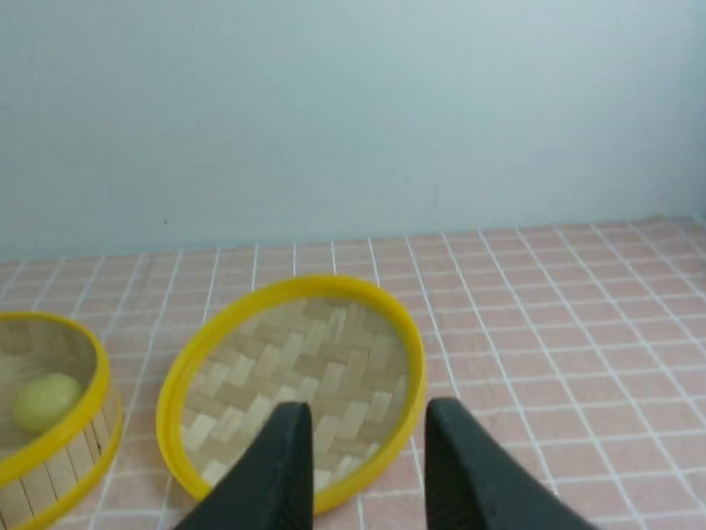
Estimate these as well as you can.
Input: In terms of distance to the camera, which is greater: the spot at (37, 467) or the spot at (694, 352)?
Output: the spot at (694, 352)
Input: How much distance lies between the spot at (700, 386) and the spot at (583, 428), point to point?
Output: ~0.120m
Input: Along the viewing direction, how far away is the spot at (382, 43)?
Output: ~0.710m
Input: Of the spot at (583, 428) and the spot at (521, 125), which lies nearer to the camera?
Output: the spot at (583, 428)
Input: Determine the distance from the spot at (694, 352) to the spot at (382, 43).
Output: ~0.430m
